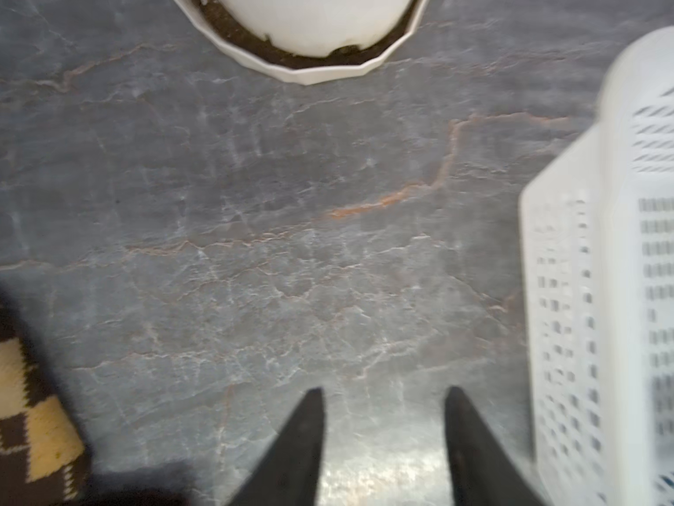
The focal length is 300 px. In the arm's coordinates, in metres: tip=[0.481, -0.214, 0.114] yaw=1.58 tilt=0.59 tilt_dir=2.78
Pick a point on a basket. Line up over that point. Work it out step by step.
Basket: at (660, 240)
Spot straight below the gripper: (342, 336)
Offset right in the image ≈ 0.238 m
Offset up in the image ≈ 0.059 m
Image right, in the arm's axes = (cos(yaw), sin(yaw)) = (cos(1.58), sin(1.58)) = (-0.009, 1.000)
Image up, in the arm's axes = (-sin(yaw), cos(yaw)) = (-1.000, -0.009)
Move = offset right × image right + offset up × image up = 0.238 × (-0.009, 1.000) + 0.059 × (-1.000, -0.009) = (-0.061, 0.237) m
New position = tip + move = (0.481, -0.214) + (-0.061, 0.237) = (0.420, 0.023) m
Length of the move = √((-0.061)² + 0.237²) = 0.245 m
Lined up to begin with (within 0.02 m)? 0.245 ≥ 0.02, so no
